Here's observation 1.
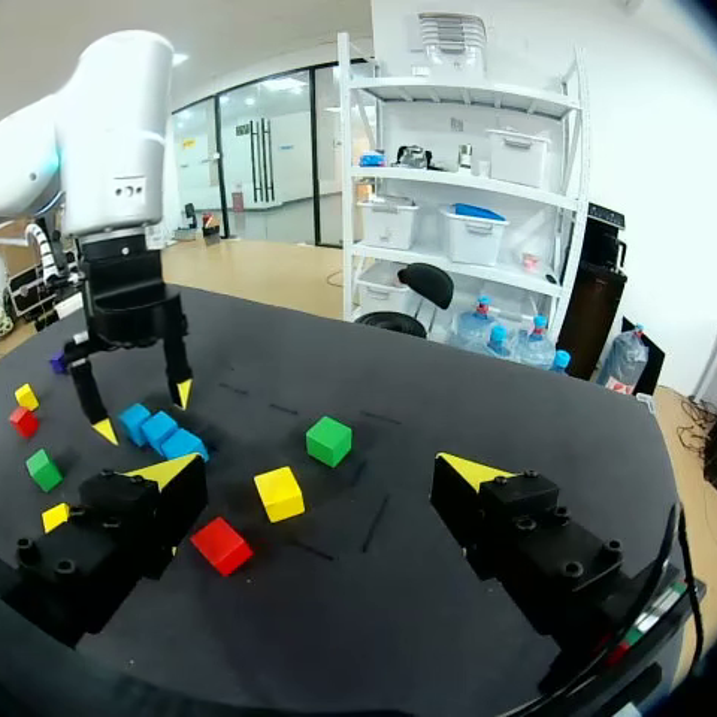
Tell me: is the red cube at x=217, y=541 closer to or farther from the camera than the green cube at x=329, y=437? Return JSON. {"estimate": "closer"}
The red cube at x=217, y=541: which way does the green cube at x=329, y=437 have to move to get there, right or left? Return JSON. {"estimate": "left"}
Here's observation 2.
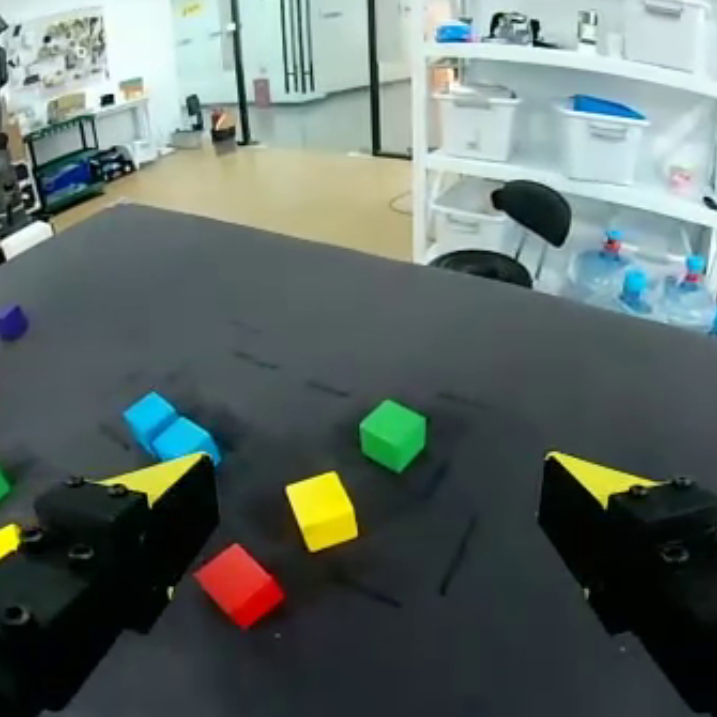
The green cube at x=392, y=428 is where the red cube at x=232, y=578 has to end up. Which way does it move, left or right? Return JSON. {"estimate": "right"}
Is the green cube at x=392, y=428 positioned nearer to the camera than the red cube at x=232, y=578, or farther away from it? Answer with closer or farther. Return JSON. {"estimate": "farther"}
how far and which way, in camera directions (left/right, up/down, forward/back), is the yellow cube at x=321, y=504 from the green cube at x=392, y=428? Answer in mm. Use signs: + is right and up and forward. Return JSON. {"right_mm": -38, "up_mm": -30, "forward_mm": -47}
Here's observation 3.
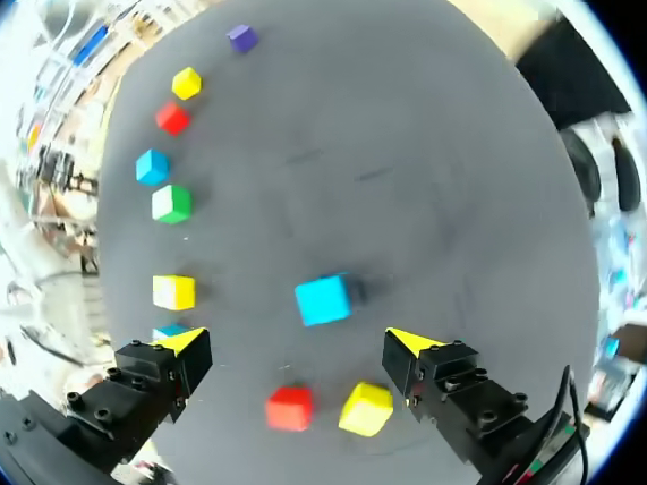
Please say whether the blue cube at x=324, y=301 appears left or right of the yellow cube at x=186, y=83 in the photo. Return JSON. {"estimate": "right"}
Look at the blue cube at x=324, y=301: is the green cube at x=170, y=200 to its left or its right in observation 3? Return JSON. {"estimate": "left"}
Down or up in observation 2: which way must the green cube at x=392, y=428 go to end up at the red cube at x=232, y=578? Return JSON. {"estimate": "down"}
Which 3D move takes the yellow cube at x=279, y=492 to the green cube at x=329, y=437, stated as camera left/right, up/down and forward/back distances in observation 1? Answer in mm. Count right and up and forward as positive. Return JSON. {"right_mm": 37, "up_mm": 31, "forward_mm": 50}
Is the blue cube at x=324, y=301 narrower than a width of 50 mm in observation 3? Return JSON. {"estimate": true}
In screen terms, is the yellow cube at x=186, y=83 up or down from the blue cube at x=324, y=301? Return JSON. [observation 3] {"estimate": "up"}
